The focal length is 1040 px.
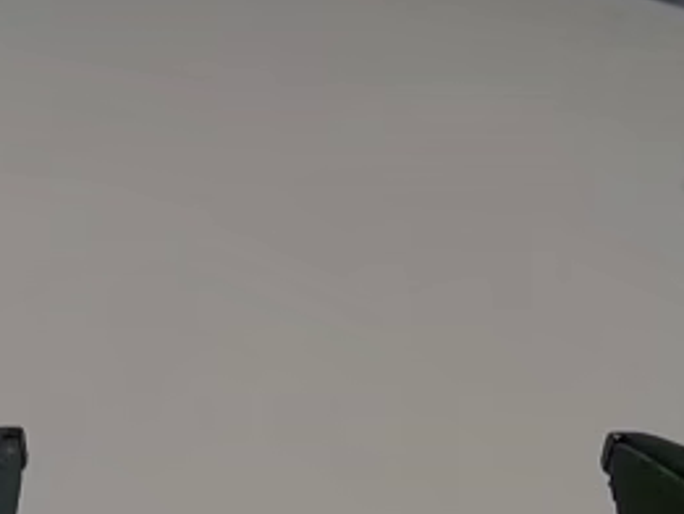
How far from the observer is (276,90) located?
0.574 m

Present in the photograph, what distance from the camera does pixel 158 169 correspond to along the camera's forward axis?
0.464 m

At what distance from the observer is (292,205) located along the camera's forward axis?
454mm

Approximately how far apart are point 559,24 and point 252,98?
1.037ft

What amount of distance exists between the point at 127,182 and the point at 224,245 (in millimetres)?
62

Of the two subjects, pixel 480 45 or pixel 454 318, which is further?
pixel 480 45

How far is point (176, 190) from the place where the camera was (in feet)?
1.471

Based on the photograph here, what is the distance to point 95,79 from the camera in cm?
54.8

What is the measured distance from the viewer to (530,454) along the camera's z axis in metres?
0.324

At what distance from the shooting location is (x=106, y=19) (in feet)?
2.097

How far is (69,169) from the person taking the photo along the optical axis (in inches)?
17.67

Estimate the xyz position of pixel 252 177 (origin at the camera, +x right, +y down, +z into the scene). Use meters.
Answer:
(-0.041, -0.035, 0.472)

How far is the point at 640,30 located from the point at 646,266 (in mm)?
399

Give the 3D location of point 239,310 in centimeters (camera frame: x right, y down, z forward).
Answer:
(-3.7, 2.0, 37.2)

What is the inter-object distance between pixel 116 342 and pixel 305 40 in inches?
14.35

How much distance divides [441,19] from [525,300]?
15.15 inches

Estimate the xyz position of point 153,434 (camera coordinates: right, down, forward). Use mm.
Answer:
(-57, 53, 303)

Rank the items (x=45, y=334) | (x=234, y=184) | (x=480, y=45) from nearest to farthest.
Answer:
(x=45, y=334)
(x=234, y=184)
(x=480, y=45)

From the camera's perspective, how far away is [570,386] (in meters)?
0.363

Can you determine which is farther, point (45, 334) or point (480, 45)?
point (480, 45)

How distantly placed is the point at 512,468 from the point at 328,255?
0.133 m

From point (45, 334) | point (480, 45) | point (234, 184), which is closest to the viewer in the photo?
point (45, 334)
